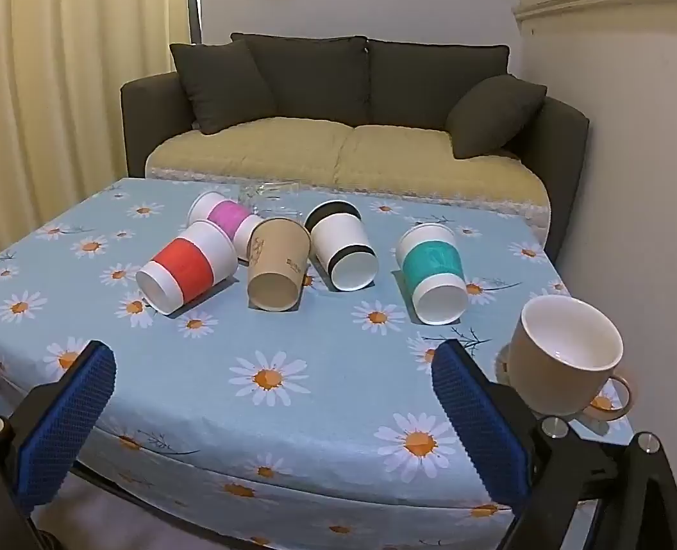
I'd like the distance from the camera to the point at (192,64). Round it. Approx. 104cm
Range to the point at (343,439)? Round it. Approx. 27cm
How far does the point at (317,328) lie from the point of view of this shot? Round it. Approx. 38cm
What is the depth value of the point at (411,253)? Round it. Approx. 41cm
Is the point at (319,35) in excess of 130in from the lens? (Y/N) N
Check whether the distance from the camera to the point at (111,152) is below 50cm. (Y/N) N
